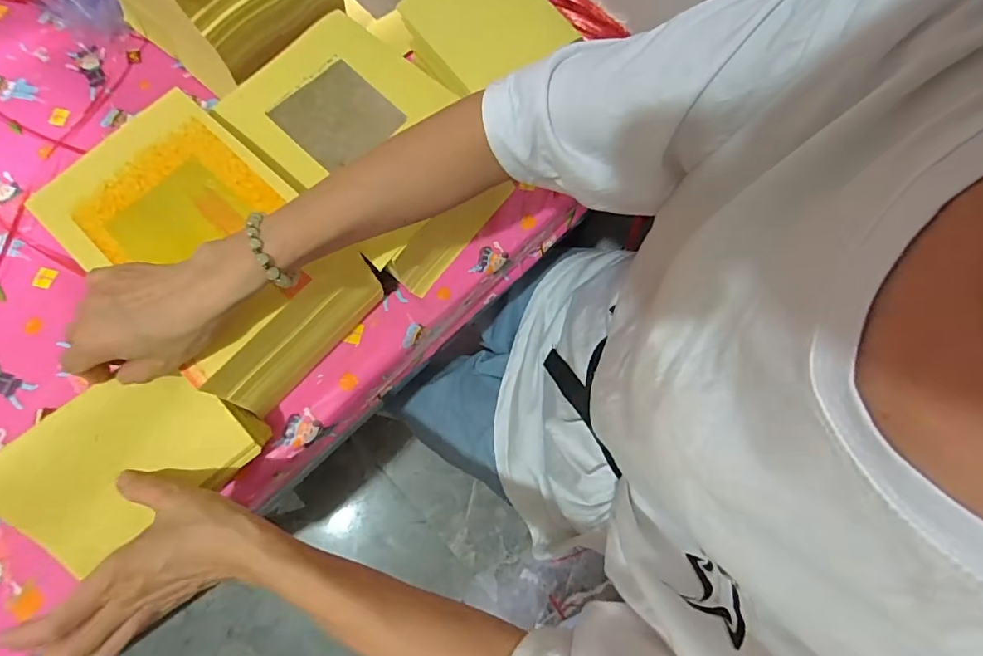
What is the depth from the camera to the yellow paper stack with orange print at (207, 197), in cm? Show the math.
Edges: (101, 142), (319, 361)
True size across the line of sight: about 27.4 cm
Size in the image = sqrt((319 - 101)^2 + (361 - 142)^2) = 309 px
Focal length: about 470 px
Depth = focal length * true size / size in the image = 470 * 27.4 / 309 = 41.7 cm
